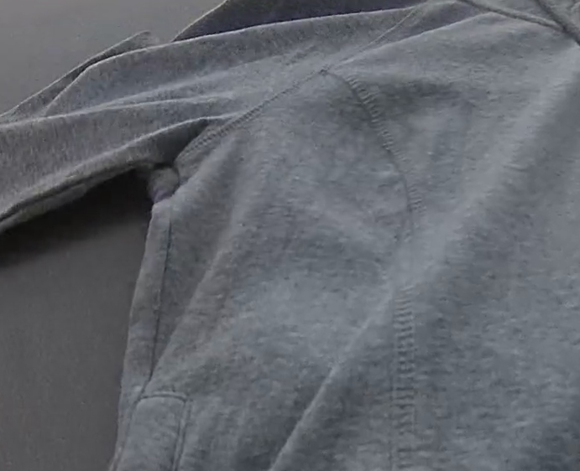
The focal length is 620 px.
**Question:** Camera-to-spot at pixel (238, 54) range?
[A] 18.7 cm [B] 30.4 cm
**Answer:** B

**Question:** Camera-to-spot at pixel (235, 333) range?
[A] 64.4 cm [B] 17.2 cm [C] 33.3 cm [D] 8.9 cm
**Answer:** B

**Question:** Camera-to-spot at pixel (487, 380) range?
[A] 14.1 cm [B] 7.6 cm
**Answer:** A

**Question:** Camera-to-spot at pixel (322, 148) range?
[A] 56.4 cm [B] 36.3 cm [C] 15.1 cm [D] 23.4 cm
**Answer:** D

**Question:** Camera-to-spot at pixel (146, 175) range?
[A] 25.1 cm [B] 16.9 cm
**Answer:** A

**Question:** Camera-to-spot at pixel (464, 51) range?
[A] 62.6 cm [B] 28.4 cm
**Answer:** B

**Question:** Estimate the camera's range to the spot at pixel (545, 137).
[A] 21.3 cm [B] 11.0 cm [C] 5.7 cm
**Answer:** A

